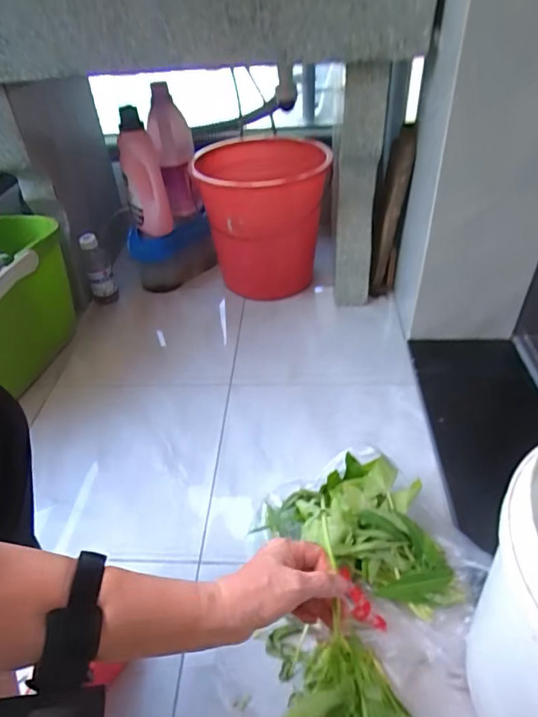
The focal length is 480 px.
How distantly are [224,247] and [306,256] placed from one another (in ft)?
0.697

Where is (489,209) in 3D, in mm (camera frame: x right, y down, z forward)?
(437, -295, 948)

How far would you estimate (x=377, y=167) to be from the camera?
1.052m

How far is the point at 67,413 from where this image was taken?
101.9 centimetres

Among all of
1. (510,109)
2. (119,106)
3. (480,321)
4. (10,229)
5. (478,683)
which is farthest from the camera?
(119,106)

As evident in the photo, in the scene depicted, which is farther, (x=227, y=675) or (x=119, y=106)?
(x=119, y=106)

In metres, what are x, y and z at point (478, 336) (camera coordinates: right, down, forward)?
(0.475, -0.049, 1.089)

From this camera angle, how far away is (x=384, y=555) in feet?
2.068

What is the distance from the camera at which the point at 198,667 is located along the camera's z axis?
2.063ft

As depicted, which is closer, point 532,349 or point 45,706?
point 45,706

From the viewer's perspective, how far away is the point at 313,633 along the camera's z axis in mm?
615

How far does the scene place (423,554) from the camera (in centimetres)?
65.9

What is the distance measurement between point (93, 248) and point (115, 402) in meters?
0.462

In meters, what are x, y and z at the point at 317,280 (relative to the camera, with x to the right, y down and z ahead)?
(0.131, -0.208, 1.288)

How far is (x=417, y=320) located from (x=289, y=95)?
1.900 feet

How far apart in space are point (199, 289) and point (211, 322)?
0.343 feet

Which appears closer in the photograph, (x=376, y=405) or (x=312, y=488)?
(x=312, y=488)

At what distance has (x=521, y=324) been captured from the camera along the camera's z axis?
1071 millimetres

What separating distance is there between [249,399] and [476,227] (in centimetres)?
58.1

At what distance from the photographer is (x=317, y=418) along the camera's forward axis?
94.3 cm

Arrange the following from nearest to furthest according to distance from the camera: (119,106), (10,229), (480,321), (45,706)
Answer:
(45,706) → (480,321) → (10,229) → (119,106)

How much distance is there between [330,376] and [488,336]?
377mm

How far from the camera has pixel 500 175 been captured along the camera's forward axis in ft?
2.979
